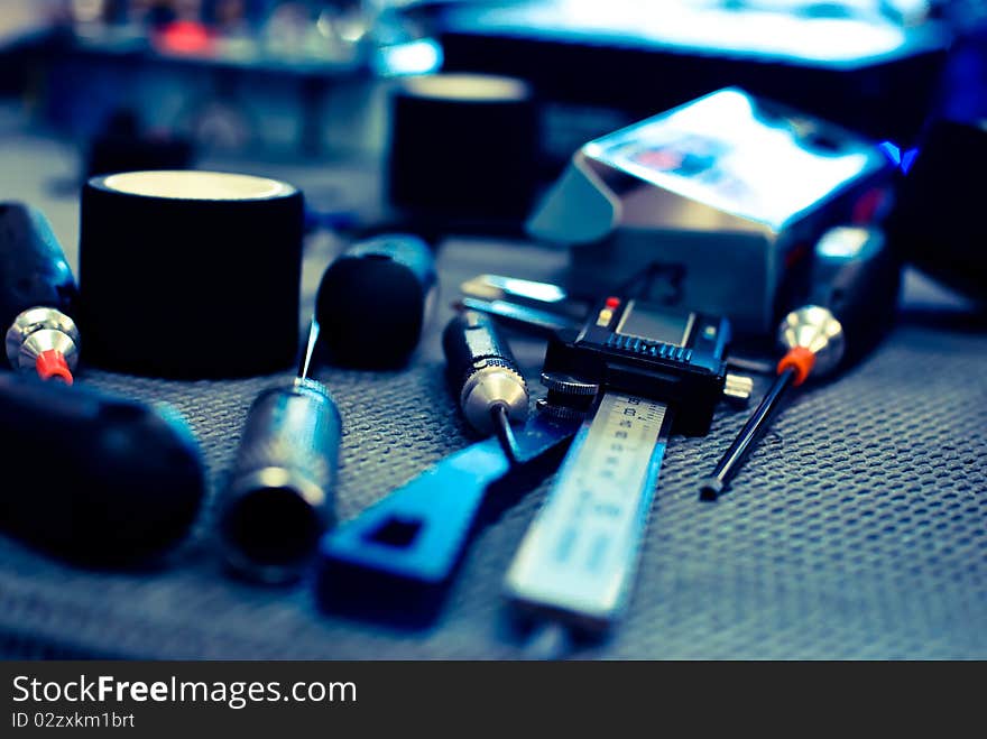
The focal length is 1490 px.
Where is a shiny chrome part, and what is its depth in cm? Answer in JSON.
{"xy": [814, 335], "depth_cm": 48.8}
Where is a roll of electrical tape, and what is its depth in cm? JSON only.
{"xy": [190, 273], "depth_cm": 43.0}
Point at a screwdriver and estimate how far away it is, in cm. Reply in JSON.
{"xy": [823, 330], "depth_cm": 49.1}
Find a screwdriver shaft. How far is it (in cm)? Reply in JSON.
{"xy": [747, 437], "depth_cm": 43.4}
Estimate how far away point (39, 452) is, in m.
0.339
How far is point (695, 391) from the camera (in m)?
0.437
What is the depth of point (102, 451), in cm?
33.5
